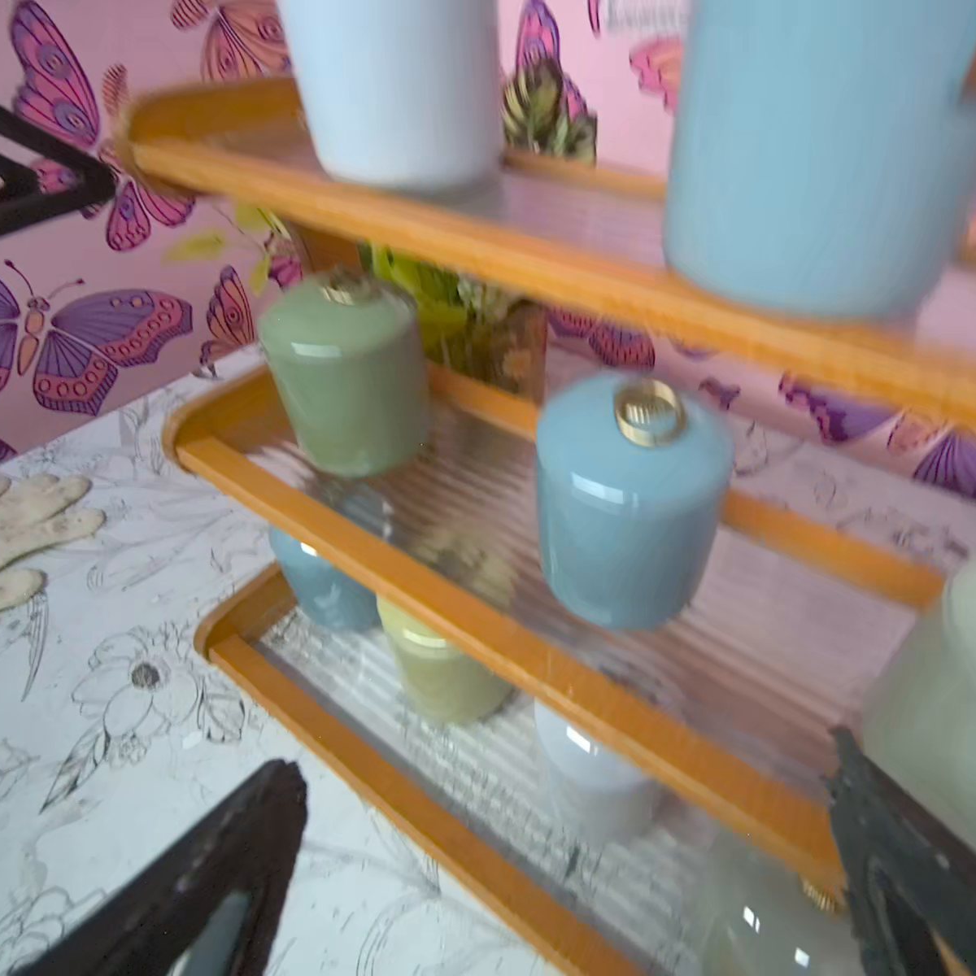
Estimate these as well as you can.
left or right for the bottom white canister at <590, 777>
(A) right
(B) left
A
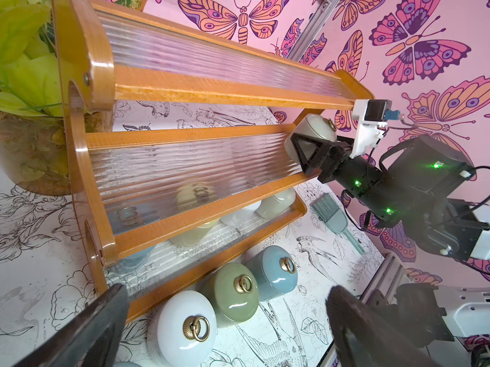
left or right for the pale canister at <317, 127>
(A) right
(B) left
A
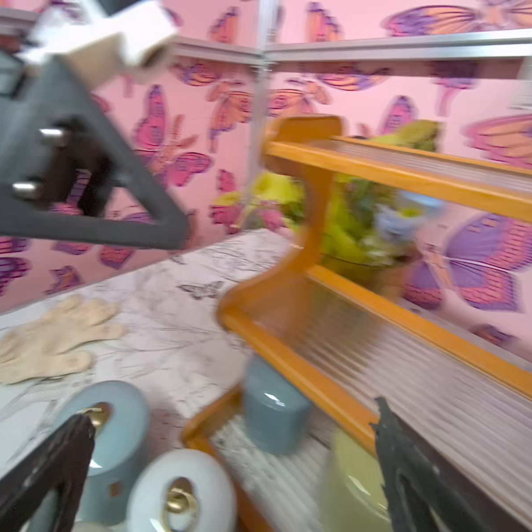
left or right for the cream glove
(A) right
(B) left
B
